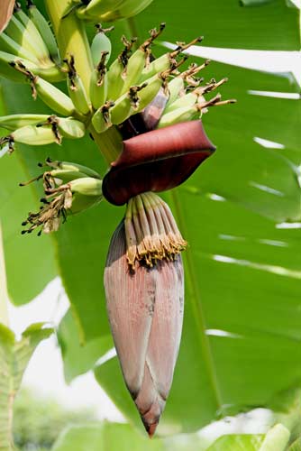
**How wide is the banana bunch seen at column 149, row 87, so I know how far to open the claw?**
Around 0.145 metres, I'd say.

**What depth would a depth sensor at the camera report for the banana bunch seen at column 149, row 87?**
Estimated at 1.086 metres.

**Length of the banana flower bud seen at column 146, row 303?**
It measures roughly 0.249 metres.

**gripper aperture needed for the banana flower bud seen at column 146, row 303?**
Best guess: 0.076 metres.

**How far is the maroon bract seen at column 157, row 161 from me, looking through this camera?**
It's about 1.063 metres away.

